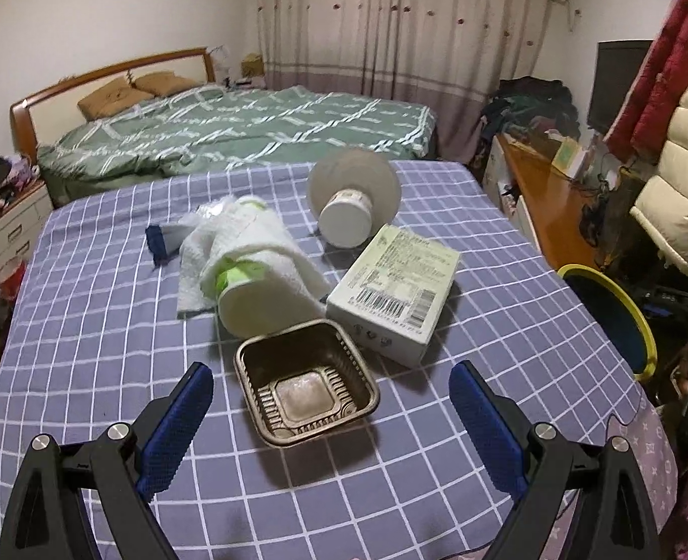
The estimated depth of pixel (299,112) from the camera is 147.0 cm.
The camera is separated from pixel (463,357) by 21.7 cm.
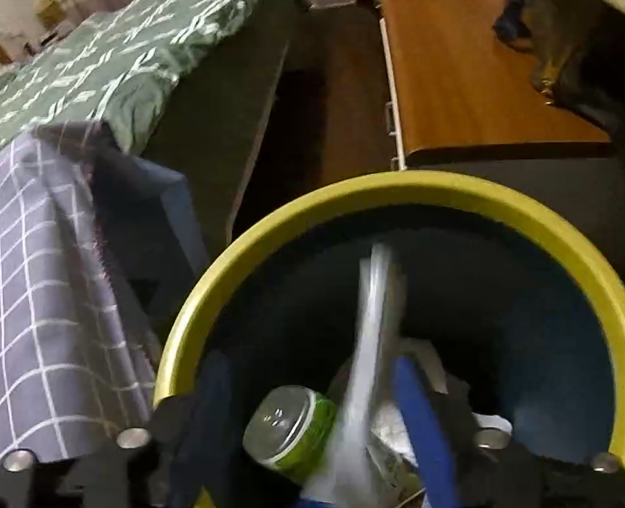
The estimated depth of pixel (432,86) from the camera is 49.7 cm.
The camera is separated from pixel (594,442) by 13.8 cm.
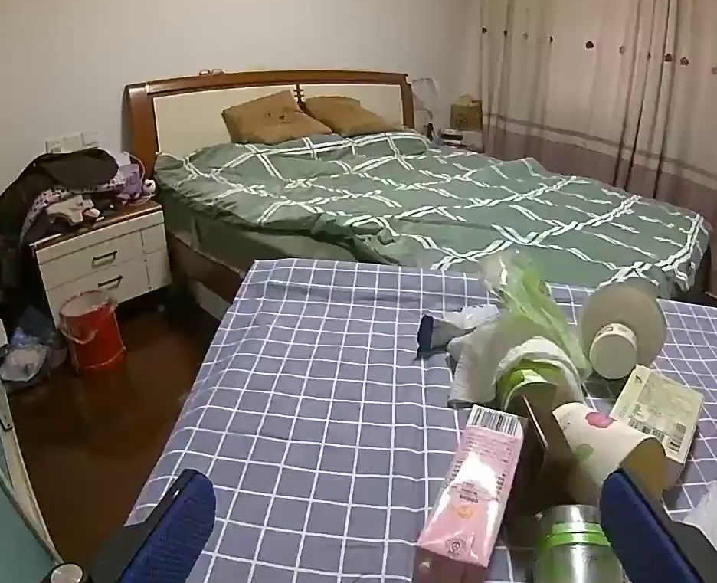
The estimated depth of pixel (303,64) from the camera is 254.3 cm.
The camera is separated from pixel (342,316) by 52.1 cm.
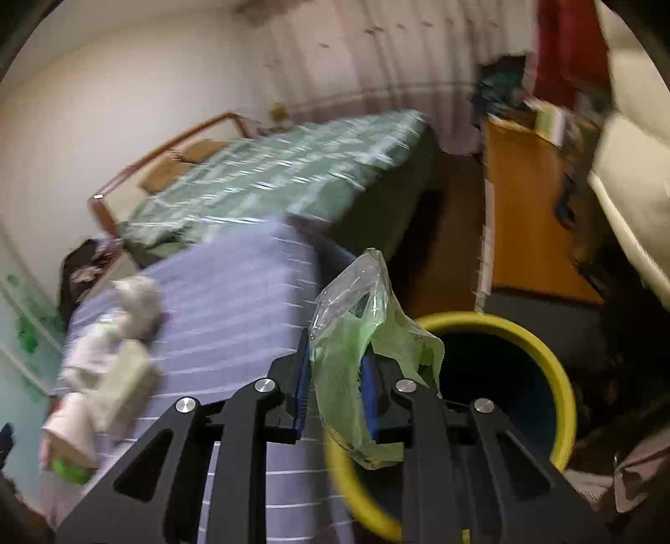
The estimated depth of pixel (452,248) from the camera is 137.4 cm.
The camera is separated from pixel (224,332) by 26.0 cm.
